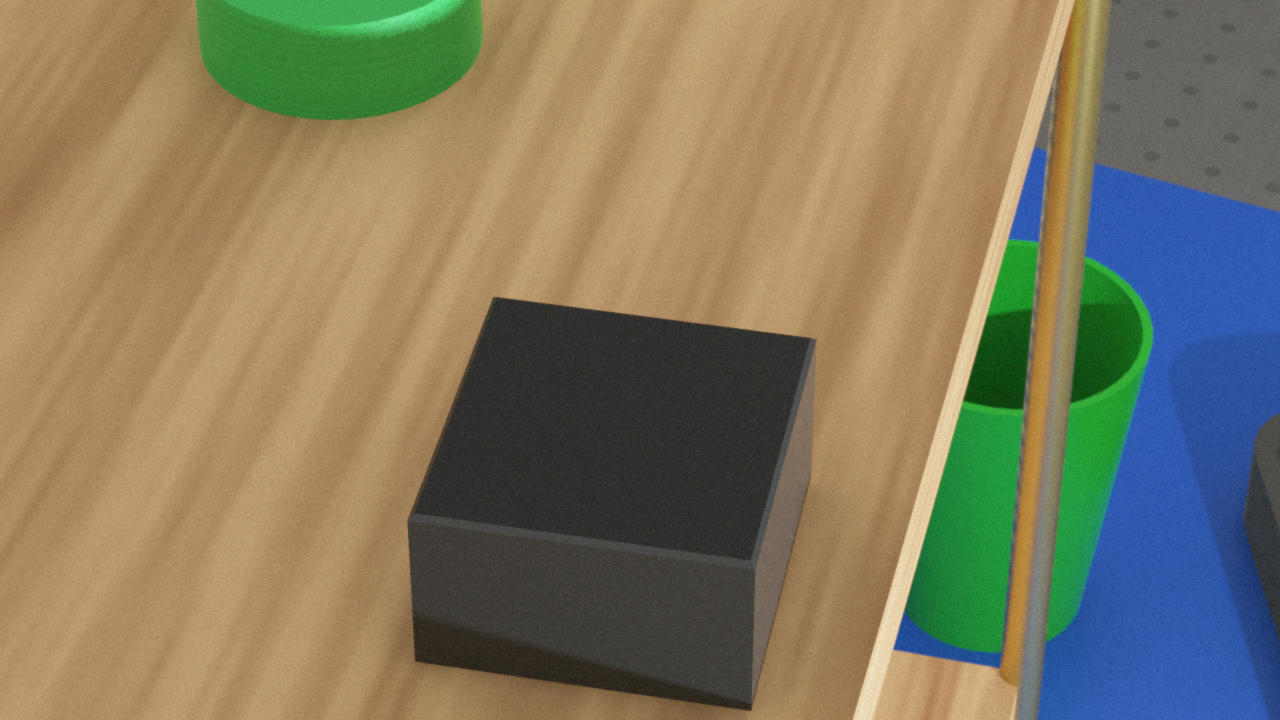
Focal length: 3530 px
Distance of the spot at pixel (1107, 397) from the lens in m? Reply in plain English.
Answer: Its depth is about 1.052 metres.
What's the camera's distance to the block at pixel (614, 502) in m? Reply in plain English.
Answer: It's roughly 0.477 metres from the lens.
Is the spot at pixel (1001, 336) less than 0.6 metres out from the lens?
Answer: no
Estimate the camera's range to the spot at pixel (1008, 362). Measure in m. Reply in plain English.
Answer: Roughly 1.133 metres.
depth check: the spot at pixel (897, 164) vs the spot at pixel (787, 337), which is farther
Reply in plain English.
Answer: The spot at pixel (897, 164), it's more distant.
From the camera, how far is the spot at pixel (515, 317) in m? Reply in plain English.
Answer: About 0.507 metres from the camera.
What's the straight distance from the block at pixel (614, 502) over to the spot at pixel (897, 164) in m? Reply in plain English.
Answer: Around 0.127 metres.
